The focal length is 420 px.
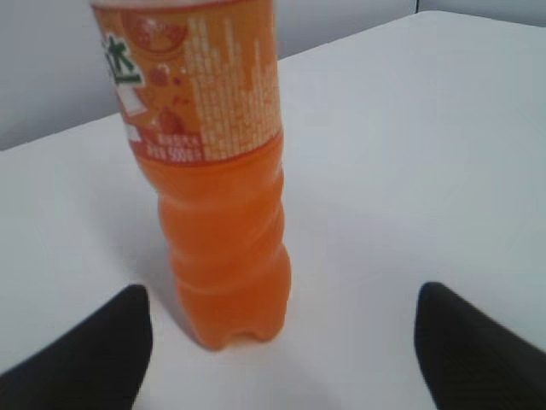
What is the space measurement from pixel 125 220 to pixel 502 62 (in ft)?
1.509

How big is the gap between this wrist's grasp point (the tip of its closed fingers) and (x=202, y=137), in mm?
61

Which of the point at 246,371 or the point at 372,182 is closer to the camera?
the point at 246,371

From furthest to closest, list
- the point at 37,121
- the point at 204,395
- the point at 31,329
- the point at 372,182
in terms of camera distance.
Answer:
the point at 37,121 → the point at 372,182 → the point at 31,329 → the point at 204,395

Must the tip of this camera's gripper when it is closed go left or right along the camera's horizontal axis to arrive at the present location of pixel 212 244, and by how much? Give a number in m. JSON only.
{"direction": "left", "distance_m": 0.027}

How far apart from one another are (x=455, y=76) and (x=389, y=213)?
0.878 feet

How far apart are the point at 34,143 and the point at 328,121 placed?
0.938ft

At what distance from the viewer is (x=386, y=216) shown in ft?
0.944

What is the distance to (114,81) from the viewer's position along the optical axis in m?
0.137

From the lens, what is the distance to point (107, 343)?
9.2cm

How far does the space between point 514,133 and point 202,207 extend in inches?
12.63

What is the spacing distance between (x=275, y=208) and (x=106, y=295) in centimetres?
13.0

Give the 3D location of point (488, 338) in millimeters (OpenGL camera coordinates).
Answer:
(45, -30, -88)

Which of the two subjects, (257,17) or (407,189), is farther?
(407,189)

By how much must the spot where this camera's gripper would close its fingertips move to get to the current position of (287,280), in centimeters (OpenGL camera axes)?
(0.5, -1.0, -9.2)

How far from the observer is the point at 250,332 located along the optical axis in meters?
0.218

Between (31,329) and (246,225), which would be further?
(31,329)

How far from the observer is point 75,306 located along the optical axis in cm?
24.1

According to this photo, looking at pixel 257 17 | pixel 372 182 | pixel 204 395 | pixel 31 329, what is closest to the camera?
pixel 257 17

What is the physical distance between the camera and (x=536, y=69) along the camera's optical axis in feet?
1.569

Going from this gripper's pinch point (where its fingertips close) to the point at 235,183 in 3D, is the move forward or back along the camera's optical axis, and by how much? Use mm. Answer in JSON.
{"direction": "forward", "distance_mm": 31}

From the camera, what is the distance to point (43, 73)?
43.2cm

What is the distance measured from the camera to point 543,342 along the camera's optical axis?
20.6 centimetres

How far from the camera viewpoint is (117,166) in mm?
366

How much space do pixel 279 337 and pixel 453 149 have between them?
0.756ft

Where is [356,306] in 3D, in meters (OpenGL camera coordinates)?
(0.045, -0.062, -0.228)

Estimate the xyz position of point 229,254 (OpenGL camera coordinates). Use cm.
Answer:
(-1.8, -2.6, -17.2)
